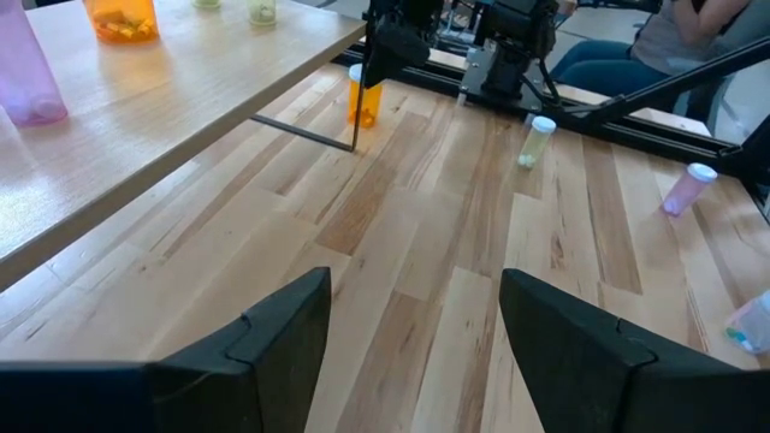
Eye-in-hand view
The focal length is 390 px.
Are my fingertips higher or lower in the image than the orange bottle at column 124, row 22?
lower
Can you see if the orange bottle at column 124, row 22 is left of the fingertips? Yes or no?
yes
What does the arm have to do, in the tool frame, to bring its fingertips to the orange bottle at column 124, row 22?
188 millimeters to the left, then 92 millimeters up, then 191 millimeters forward
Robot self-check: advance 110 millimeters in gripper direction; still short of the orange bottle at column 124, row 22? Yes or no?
yes
